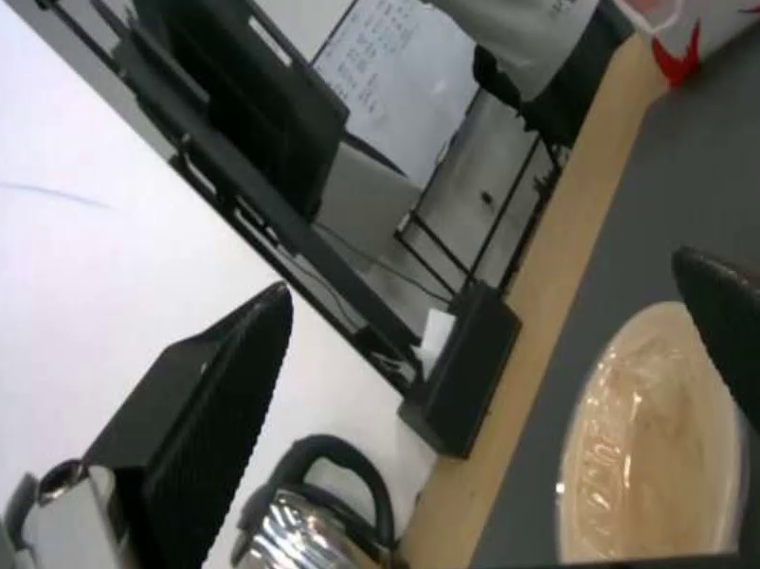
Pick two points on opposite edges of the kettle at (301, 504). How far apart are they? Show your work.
Actual size ≈ 20.0 cm
Edge pixels: (246, 504), (390, 504)
Size in pixels = 390 - 246 = 144 px
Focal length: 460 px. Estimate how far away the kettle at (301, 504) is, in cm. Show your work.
Distance = focal length · actual size / size in pixels = 460 · 20.0 / 144 = 63.9 cm
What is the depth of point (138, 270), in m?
0.670
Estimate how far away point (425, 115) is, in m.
2.917
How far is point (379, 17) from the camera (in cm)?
287.1
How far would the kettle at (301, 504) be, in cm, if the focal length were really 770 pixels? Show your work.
Distance = focal length · actual size / size in pixels = 770 · 20.0 / 144 = 106.9 cm
